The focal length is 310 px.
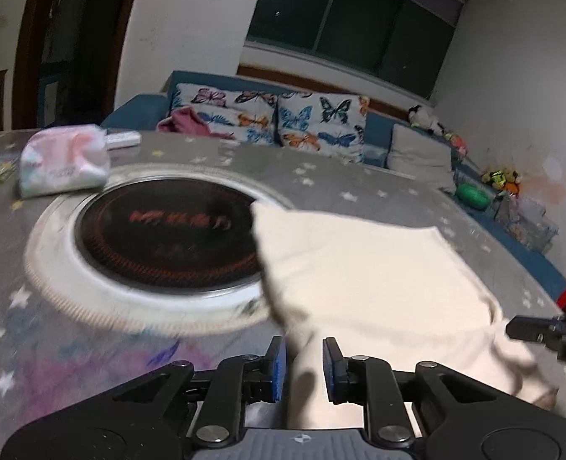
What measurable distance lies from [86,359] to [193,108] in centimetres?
166.3

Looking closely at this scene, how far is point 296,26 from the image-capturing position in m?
2.305

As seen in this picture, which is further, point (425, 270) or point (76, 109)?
point (76, 109)

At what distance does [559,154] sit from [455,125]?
1146mm

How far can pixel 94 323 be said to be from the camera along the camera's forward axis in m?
0.181

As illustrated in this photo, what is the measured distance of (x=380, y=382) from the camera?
8.0cm

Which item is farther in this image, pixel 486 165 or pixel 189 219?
pixel 486 165

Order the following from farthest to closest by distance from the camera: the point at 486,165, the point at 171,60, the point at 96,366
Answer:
the point at 486,165, the point at 171,60, the point at 96,366

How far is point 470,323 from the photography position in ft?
0.872

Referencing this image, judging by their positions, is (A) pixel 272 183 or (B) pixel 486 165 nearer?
(A) pixel 272 183

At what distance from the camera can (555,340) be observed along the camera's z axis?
0.520 feet

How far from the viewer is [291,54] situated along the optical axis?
2.231m

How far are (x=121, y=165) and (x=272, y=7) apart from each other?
2.530m

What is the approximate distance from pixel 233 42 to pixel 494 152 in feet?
7.062

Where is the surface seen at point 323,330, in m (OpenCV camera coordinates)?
(0.027, 0.068, 0.202)

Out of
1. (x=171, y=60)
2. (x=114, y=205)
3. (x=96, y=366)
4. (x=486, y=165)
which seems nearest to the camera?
(x=96, y=366)

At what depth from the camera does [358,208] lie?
18.34 inches

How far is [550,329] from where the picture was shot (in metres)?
0.171

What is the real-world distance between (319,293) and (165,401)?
0.661ft

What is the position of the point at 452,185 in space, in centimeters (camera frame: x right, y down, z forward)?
(126.6, -36.7, 209.8)

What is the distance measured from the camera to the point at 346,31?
2393 mm

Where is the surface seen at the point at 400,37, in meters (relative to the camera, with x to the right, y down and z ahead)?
(1.086, -1.930, 2.471)

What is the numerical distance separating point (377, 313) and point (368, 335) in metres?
0.044
